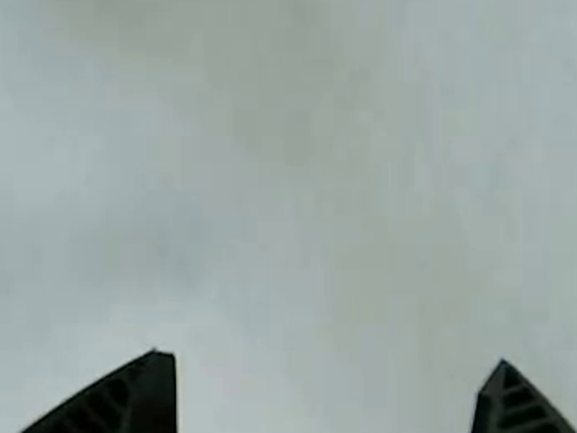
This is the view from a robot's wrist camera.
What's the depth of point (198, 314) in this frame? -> 19.4 cm
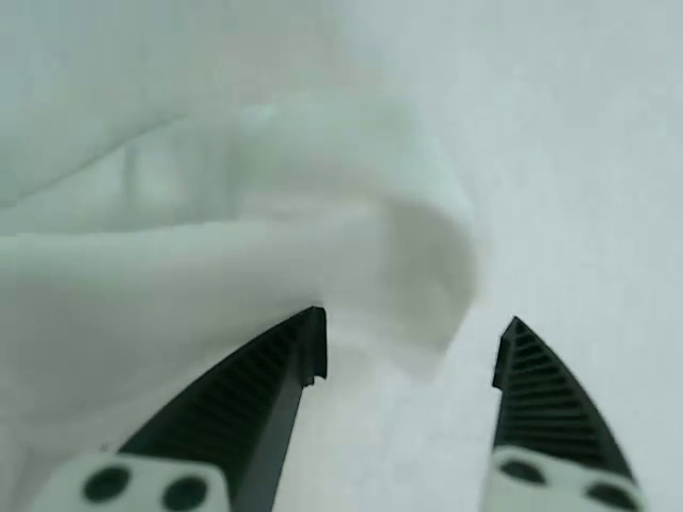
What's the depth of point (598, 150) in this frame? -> 13.0 cm
